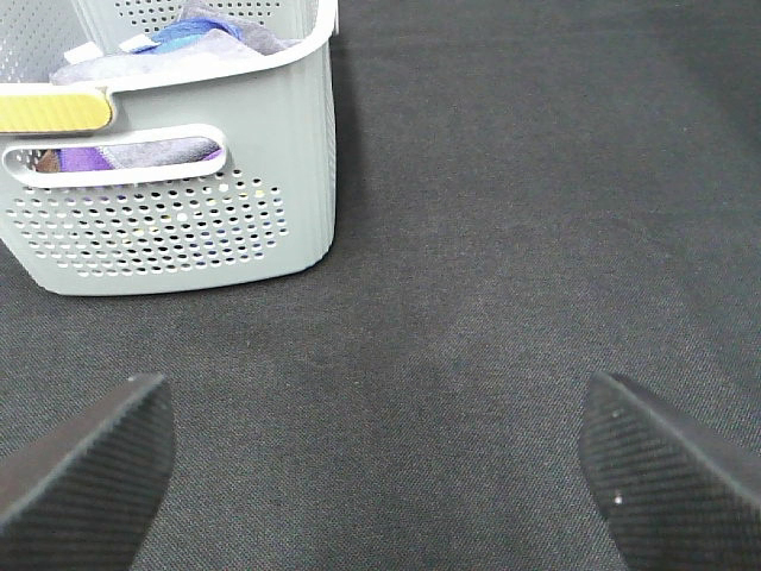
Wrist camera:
Q: how far in front of the tool tip is the grey perforated basket near (180, 226), along the approach
In centimetres, please.
A: 25.1 centimeters more.
Q: How much left-right adjustment before the fingers are lined up with the grey perforated basket near (180, 226), in centimetres?
A: Approximately 12.0 centimeters left.
